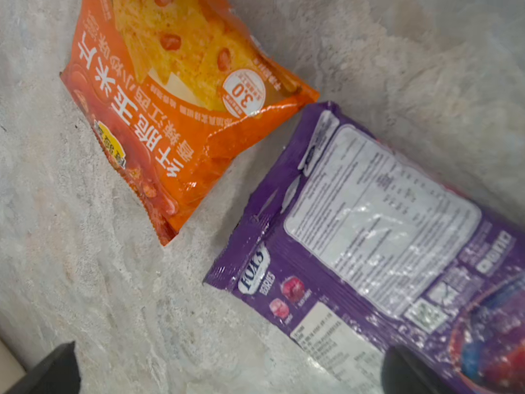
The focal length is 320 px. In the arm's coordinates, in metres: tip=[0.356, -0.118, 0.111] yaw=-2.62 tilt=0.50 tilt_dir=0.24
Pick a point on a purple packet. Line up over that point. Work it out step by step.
Purple packet: at (419, 249)
Spot straight below the gripper: (308, 245)
Gap right in the picture ≈ 0.045 m
Gap up in the picture ≈ 0.012 m
Picture right, in the arm's axes = (cos(yaw), sin(yaw)) = (cos(-2.62), sin(-2.62)) = (-0.867, -0.498)
Picture up, in the arm's axes = (-sin(yaw), cos(yaw)) = (0.498, -0.867)
Move = gap right * picture right + gap up * picture up = 0.045 * (-0.867, -0.498) + 0.012 * (0.498, -0.867) = (-0.033, -0.033) m
Target = tip + move = (0.356, -0.118) + (-0.033, -0.033) = (0.323, -0.151) m
Length of the move = sqrt((-0.033)^2 + (-0.033)^2) = 0.047 m
Lined up before moving (within 0.02 m)? 0.047 >= 0.02, so no
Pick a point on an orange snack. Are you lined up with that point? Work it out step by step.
Orange snack: at (175, 89)
Spot straight below the gripper: (308, 245)
Gap right in the picture ≈ -0.064 m
Gap up in the picture ≈ 0.066 m
Picture right, in the arm's axes = (cos(yaw), sin(yaw)) = (cos(-2.62), sin(-2.62)) = (-0.867, -0.498)
Picture up, in the arm's axes = (-sin(yaw), cos(yaw)) = (0.498, -0.867)
Move = gap right * picture right + gap up * picture up = -0.064 * (-0.867, -0.498) + 0.066 * (0.498, -0.867) = (0.088, -0.025) m
Target = tip + move = (0.356, -0.118) + (0.088, -0.025) = (0.444, -0.143) m
Length of the move = sqrt(0.088^2 + (-0.025)^2) = 0.091 m
Lined up (within 0.02 m)? 0.091 >= 0.02, so no
